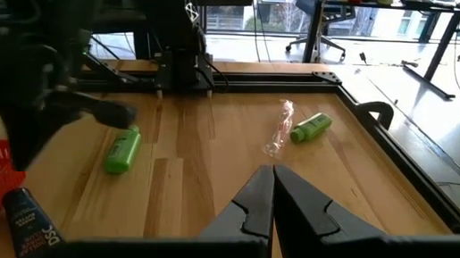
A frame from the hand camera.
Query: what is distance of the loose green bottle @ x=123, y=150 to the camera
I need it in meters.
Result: Roughly 0.435 meters.
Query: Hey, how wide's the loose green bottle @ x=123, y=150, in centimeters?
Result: Roughly 3.9 centimeters.
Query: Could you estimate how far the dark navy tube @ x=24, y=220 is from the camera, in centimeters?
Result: Roughly 32.5 centimeters.
